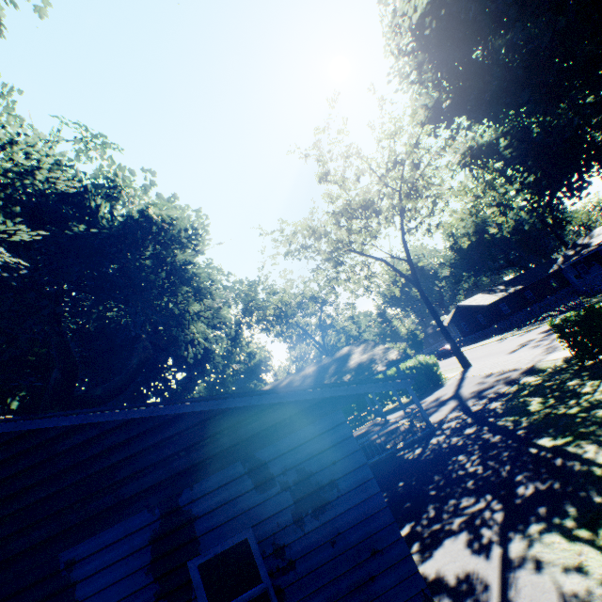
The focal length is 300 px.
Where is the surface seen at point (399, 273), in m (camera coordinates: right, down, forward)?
(10.05, -2.84, 30.78)

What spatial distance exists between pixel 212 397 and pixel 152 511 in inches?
79.7

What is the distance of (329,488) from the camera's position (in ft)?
16.1

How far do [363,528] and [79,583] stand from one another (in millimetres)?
4293

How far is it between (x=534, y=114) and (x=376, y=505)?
94.3 ft

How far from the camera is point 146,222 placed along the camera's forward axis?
1741 centimetres

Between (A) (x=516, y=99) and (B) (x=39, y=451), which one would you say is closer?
(B) (x=39, y=451)

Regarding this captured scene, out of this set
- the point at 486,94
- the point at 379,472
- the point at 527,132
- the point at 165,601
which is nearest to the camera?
the point at 165,601

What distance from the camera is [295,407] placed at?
17.4 feet

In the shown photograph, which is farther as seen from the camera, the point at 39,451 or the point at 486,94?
the point at 486,94

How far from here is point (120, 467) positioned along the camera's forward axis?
4.92m

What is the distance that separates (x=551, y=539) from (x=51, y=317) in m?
20.6

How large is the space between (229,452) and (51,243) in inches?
603

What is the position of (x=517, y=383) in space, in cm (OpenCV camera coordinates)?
(1119, 425, 1554)

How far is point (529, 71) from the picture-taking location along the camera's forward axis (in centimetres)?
1988

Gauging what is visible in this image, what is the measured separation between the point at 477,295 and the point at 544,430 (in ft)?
161

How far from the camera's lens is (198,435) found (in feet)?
16.8

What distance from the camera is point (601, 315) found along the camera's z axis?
1141 centimetres

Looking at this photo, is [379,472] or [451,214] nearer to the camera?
[379,472]

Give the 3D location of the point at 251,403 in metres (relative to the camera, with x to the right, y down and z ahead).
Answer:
(-0.79, 1.63, 4.80)

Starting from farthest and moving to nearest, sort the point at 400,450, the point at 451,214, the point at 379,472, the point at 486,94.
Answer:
the point at 451,214 > the point at 486,94 > the point at 400,450 > the point at 379,472

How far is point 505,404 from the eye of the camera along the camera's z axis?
13273mm

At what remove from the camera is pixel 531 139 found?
81.0 feet
